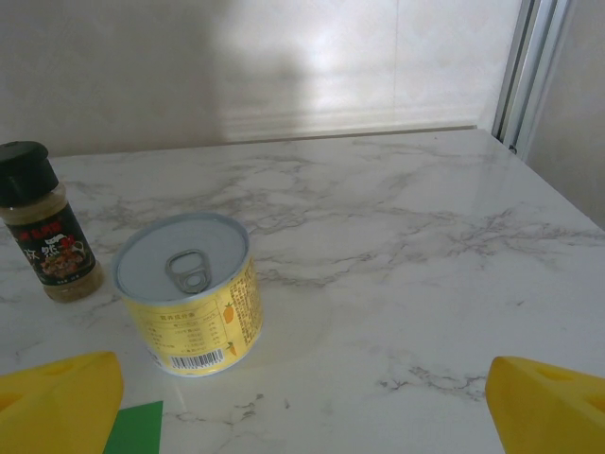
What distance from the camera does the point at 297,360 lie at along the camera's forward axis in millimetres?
214

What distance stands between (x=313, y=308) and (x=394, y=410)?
7.9cm

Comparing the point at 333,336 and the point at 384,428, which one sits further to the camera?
the point at 333,336

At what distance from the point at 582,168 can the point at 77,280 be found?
45.1cm

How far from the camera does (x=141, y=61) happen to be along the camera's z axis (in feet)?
1.379

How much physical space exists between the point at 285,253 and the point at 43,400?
0.229m

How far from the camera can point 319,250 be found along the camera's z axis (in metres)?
0.293

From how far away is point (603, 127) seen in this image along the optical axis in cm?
33.2

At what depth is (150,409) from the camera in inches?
7.66

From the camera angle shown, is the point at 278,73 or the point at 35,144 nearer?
the point at 35,144

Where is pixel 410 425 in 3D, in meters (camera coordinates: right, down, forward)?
(0.053, 0.096, 0.181)

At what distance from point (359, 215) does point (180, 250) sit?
0.174 metres

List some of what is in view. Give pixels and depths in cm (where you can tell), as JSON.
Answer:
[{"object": "black lid", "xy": [25, 174], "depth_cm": 21.3}, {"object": "pull ring", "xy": [195, 280]}]

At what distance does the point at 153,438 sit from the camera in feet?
0.598

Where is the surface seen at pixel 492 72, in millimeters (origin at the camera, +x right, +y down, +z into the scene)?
(230, -191, 446)

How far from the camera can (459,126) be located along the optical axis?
1.593ft

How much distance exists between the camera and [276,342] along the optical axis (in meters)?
0.224

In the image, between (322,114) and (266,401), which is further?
(322,114)
